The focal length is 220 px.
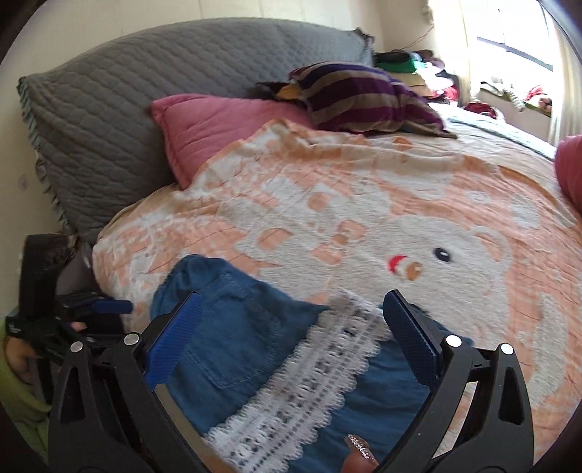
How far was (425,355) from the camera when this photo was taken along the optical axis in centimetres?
6.4

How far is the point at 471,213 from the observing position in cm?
32.4

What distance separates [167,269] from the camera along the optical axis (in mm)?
328

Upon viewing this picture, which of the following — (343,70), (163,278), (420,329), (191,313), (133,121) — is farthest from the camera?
(343,70)

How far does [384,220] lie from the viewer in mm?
354

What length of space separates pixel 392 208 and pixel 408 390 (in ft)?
1.011

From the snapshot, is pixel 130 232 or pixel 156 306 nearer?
pixel 156 306

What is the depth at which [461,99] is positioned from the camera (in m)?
1.486

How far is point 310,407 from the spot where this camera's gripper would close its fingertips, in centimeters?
11.4

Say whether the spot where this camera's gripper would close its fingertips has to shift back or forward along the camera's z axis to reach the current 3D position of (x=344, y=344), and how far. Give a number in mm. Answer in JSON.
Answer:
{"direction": "forward", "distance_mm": 52}

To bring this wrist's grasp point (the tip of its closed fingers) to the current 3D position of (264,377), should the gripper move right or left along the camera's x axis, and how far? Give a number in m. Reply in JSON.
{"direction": "left", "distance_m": 0.025}

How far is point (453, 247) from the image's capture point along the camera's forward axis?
27.8cm

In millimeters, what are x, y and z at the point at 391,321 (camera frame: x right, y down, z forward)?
(50, 44, 96)

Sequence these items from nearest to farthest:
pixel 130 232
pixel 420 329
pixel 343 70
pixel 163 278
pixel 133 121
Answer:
pixel 420 329 → pixel 163 278 → pixel 130 232 → pixel 133 121 → pixel 343 70

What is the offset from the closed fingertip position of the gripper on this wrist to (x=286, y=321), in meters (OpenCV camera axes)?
(-0.006, 0.058, 0.097)

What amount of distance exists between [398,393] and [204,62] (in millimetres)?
944

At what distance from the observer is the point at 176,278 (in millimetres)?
246

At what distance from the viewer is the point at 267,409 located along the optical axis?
0.150m

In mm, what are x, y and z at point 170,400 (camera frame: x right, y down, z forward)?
(-138, 193, 176)

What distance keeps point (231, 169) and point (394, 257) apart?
0.420 metres

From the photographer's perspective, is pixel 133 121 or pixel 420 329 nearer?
pixel 420 329

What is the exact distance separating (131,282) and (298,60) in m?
1.119

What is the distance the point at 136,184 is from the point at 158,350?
2.152ft

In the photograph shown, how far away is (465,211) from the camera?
33.1cm

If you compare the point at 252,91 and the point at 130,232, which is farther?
the point at 252,91

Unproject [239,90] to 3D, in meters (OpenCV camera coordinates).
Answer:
(-0.194, -0.537, 0.710)

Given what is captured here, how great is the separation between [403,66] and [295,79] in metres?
1.283
